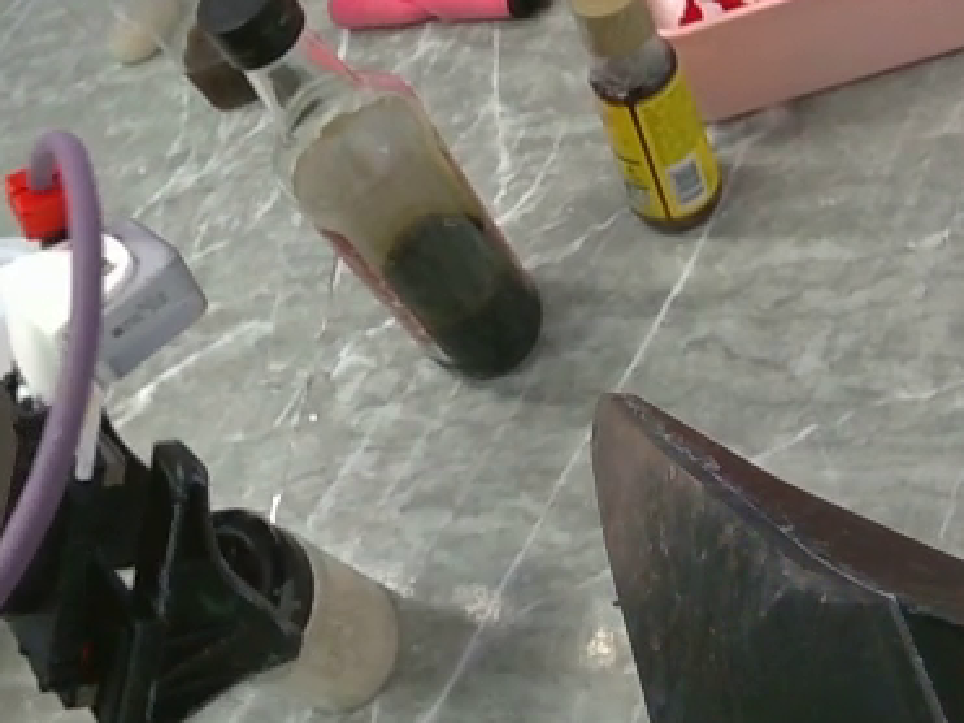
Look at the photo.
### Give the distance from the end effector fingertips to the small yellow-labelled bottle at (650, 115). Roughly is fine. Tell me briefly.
Around 33 centimetres, I'd say.

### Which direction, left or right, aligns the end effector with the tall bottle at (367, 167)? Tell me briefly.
My answer: right.

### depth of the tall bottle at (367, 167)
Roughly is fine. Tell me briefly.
Around 38 centimetres.

